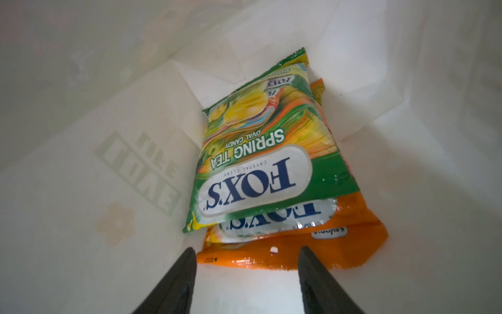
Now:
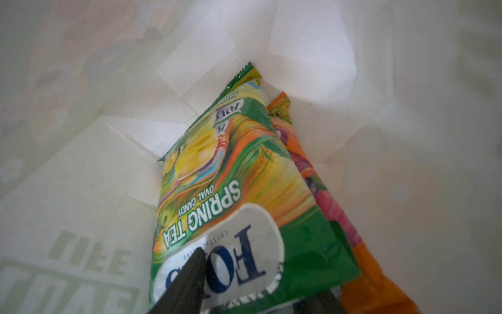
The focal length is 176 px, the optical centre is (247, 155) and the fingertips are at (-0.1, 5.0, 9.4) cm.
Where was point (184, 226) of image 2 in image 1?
[229, 155]
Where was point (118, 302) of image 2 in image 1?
[169, 194]
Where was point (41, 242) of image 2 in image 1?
[134, 133]
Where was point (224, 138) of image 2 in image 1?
[275, 100]
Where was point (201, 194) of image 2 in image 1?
[248, 135]
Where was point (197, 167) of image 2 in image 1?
[246, 118]
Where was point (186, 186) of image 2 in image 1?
[234, 129]
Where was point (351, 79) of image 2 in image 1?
[379, 82]
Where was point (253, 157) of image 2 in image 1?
[298, 115]
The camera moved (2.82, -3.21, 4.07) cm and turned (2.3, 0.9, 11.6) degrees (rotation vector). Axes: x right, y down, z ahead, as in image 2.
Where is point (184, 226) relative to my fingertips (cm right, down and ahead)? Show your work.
In image 1: (229, 155)
Lens distortion: small
Corrected for the turn = (229, 155) rotated by (-2.3, -0.9, -11.6) degrees = (227, 166)
Disparity in y = 166 - 226 = -60 px
Pixels from centre = 166 - 155 = 11 px
Depth = (focal length × move down - pixels from centre × move ahead) / disparity = (176 × (-3.21) - 11 × 4.07) / (-60) = (-564.96 - 44.77) / (-60) = -609.73 / (-60) = 10.2 cm
Right of the camera ≈ -3.7 cm
Down from the camera ≈ 3.8 cm
From the fingertips = (right, down, depth) - fingertips = (-3.7, 3.8, 10.2) - (-0.1, 5.0, 9.4) = (-3.6, -1.2, 0.8) cm
Is that point where the fingertips would close? maybe
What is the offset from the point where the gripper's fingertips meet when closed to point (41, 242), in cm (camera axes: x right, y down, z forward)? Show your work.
In image 1: (134, 133)
Lens distortion: small
Corrected for the turn = (134, 133) rotated by (-2.3, -0.9, -11.6) degrees = (129, 164)
Disparity in x = 129 - 41 = 88 px
Pixels from centre = 129 - 247 = -118 px
Depth = (focal length × move right - pixels from centre × move ahead) / disparity = (176 × 2.82 - (-118) × 4.07) / 88 = (496.32 - (-480.26)) / 88 = 976.58 / 88 = 11.1 cm
Right of the camera ≈ -13.1 cm
Down from the camera ≈ 5.2 cm
From the fingertips = (right, down, depth) - fingertips = (-13.1, 5.2, 11.1) - (-0.1, 5.0, 9.4) = (-13.0, 0.2, 1.7) cm
Is that point where the fingertips would close? no
